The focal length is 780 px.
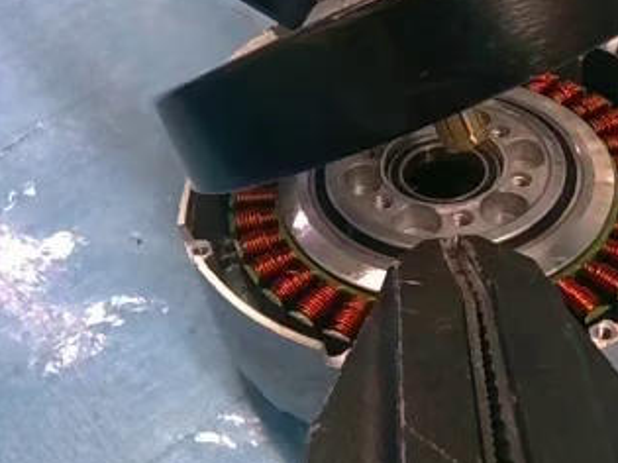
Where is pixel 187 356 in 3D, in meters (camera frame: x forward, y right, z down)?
(0.155, -0.023, 0.024)

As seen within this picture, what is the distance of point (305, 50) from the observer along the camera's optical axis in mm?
89

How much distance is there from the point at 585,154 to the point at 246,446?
7.8 centimetres

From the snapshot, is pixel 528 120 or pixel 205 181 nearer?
pixel 205 181

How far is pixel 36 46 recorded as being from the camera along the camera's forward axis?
0.244 metres

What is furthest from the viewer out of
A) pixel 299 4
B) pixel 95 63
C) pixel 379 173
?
pixel 95 63

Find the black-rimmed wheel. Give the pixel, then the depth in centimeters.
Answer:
[432, 32], 8.4 centimeters

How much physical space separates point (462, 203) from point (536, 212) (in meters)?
0.012

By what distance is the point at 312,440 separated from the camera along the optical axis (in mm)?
72

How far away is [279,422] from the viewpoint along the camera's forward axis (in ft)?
0.466

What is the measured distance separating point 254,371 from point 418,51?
6.2 centimetres

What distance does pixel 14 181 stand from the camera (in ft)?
0.657

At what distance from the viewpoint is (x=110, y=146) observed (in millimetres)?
205

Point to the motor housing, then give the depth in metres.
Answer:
[271, 363], 0.113 metres

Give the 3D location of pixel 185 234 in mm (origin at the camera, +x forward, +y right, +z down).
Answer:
(132, -20, 0)

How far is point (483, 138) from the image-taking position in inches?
5.22

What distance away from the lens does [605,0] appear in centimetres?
8.5
